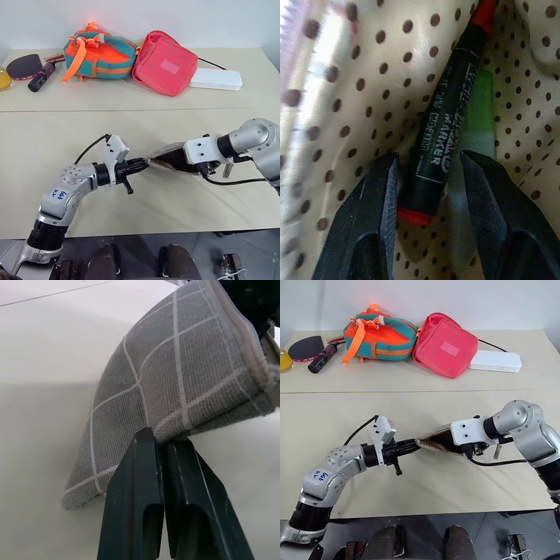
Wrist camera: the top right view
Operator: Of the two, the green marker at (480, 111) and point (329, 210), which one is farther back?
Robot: green marker at (480, 111)
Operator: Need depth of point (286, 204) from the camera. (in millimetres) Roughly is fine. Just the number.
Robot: 62
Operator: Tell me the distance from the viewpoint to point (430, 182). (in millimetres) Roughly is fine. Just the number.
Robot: 97
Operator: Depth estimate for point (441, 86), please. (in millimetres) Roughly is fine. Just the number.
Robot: 102
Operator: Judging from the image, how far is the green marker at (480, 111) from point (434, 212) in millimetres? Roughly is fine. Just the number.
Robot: 56
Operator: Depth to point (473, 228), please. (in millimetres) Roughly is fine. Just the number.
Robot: 85
